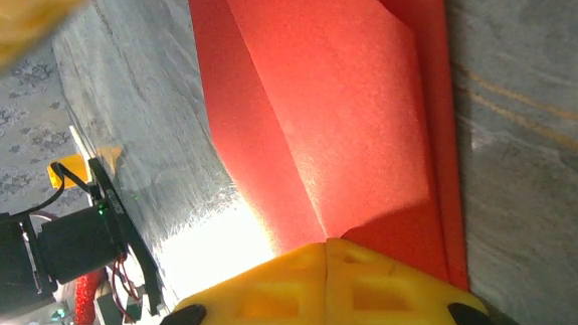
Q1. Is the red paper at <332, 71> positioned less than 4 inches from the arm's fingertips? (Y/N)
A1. Y

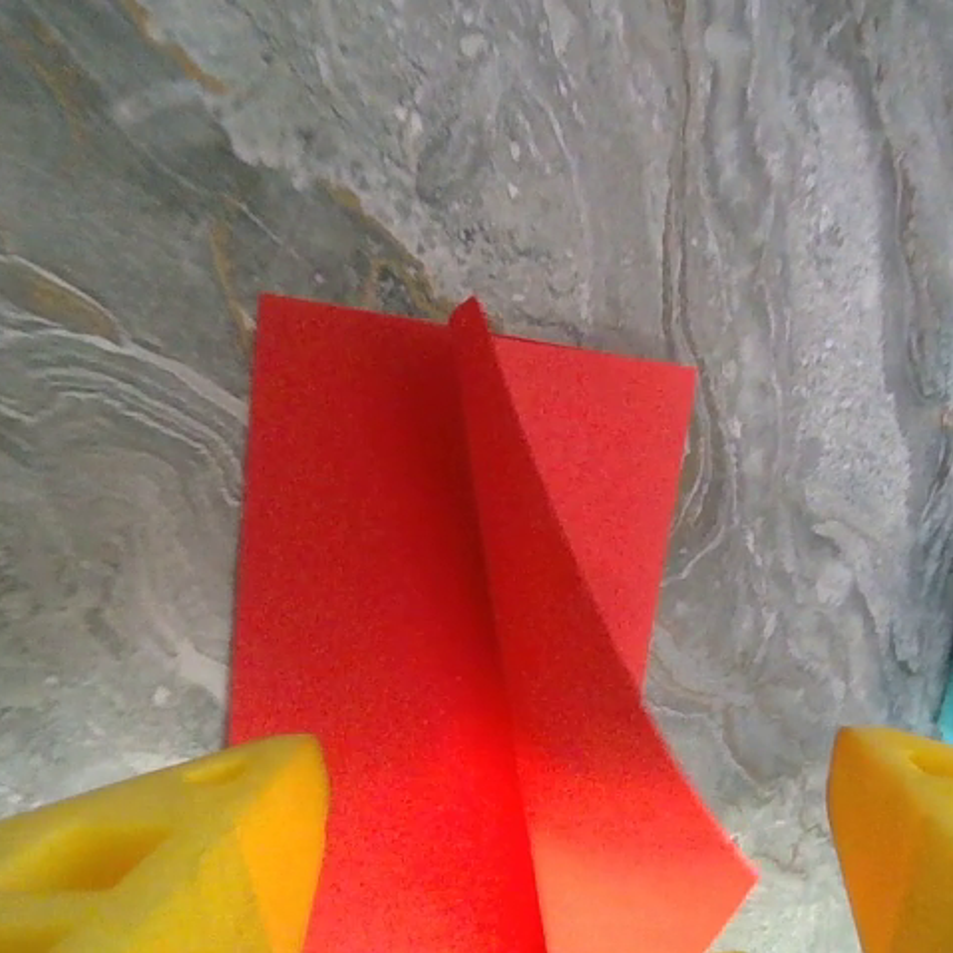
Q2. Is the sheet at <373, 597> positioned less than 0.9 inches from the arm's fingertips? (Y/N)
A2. N

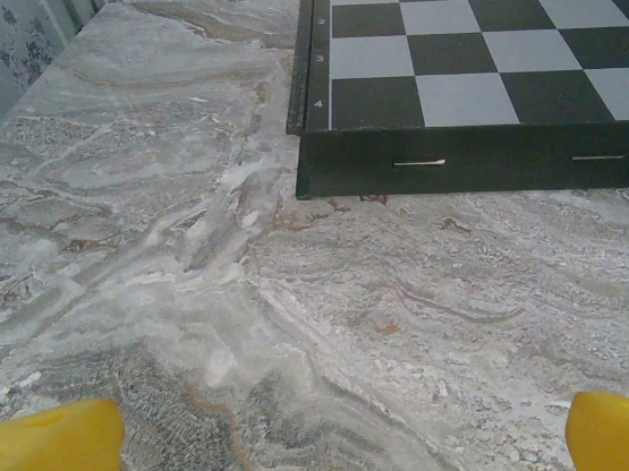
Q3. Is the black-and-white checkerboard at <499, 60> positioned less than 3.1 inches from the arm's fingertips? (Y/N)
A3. N

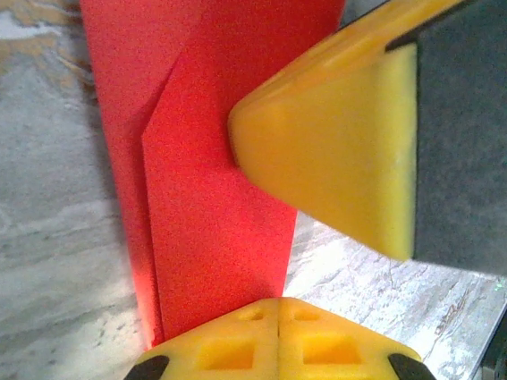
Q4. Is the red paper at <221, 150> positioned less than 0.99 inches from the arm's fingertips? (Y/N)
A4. N

